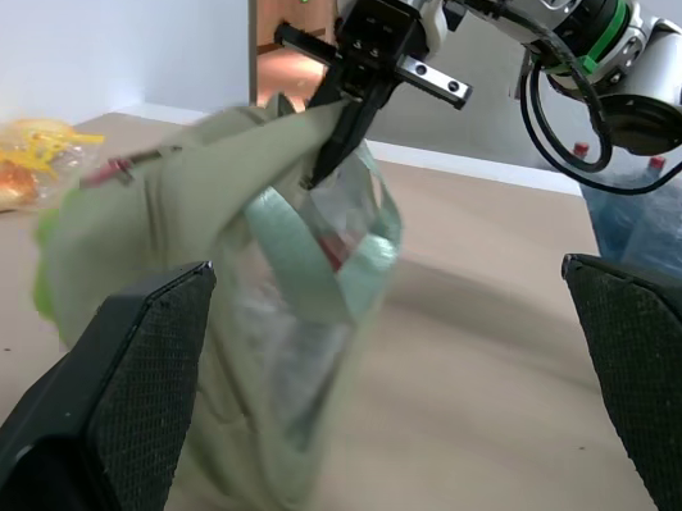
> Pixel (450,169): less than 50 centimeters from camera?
no
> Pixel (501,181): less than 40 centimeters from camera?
no
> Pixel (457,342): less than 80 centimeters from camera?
yes
